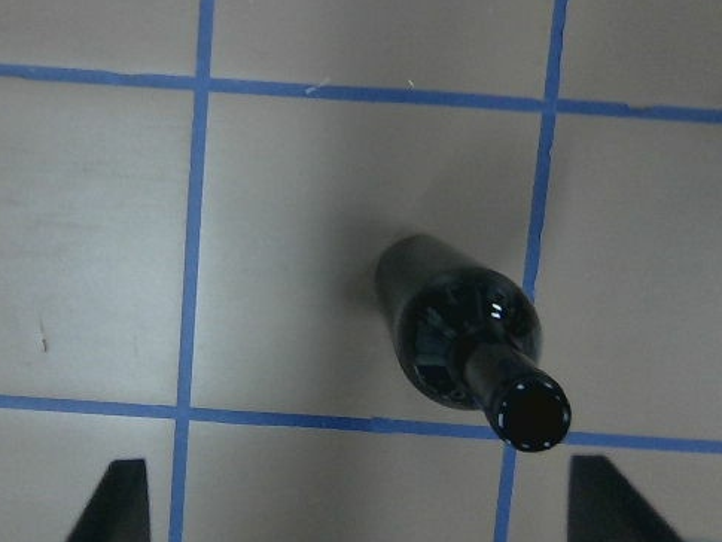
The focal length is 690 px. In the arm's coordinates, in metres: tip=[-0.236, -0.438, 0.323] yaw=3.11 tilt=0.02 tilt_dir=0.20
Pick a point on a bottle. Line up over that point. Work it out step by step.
Bottle: at (466, 328)
Spot straight below the gripper: (327, 254)
Offset right in the picture ≈ 0.061 m
Offset up in the picture ≈ -0.008 m
Picture right, in the arm's axes = (cos(yaw), sin(yaw)) = (cos(3.11), sin(3.11)) = (-1.000, 0.032)
Picture up, in the arm's axes = (-sin(yaw), cos(yaw)) = (-0.032, -1.000)
Move = offset right · picture right + offset up · picture up = 0.061 · (-1.000, 0.032) + (-0.008) · (-0.032, -1.000) = (-0.061, 0.010) m
New position = tip + move = (-0.236, -0.438) + (-0.061, 0.010) = (-0.297, -0.428) m
Length of the move = √((-0.061)² + 0.010²) = 0.062 m
Lined up to begin with (within 0.02 m)? 0.062 ≥ 0.02, so no
